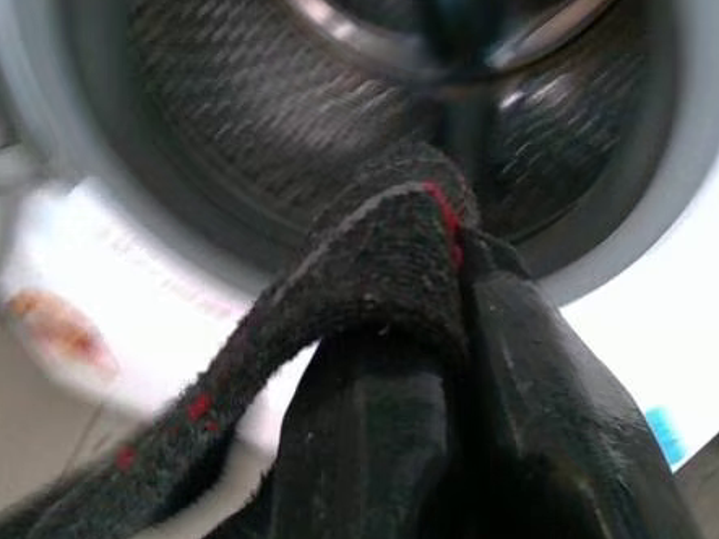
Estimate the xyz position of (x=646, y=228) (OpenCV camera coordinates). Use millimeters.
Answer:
(142, -21, 324)

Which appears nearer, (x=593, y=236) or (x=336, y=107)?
(x=593, y=236)

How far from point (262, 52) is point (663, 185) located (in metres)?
0.363

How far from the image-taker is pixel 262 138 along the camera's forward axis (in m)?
0.543

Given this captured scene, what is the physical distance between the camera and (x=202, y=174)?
49.4 cm

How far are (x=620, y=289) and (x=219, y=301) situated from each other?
0.868 ft

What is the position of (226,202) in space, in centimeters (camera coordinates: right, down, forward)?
(-10.1, -5.1, 49.9)

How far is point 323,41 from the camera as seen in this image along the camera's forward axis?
0.594 m

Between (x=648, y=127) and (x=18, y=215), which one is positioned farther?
(x=18, y=215)

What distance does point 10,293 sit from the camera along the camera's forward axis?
1.582 feet

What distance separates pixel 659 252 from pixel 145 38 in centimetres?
35.8

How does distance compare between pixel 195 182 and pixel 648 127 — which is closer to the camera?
pixel 648 127

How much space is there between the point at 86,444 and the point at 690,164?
609mm

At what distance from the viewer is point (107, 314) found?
48.5cm

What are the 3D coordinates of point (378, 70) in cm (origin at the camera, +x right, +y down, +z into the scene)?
(1.8, -18.7, 61.7)

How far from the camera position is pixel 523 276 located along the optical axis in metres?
0.074

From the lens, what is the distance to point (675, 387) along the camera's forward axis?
1.299 ft

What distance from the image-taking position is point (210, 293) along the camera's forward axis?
46.2 centimetres

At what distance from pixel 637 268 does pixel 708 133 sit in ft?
0.283

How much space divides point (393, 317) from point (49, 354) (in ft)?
1.852

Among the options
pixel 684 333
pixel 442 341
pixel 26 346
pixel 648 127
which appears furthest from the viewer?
pixel 26 346

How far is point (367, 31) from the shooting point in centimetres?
60.7

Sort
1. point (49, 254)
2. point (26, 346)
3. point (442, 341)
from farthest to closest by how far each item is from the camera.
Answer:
point (26, 346)
point (49, 254)
point (442, 341)
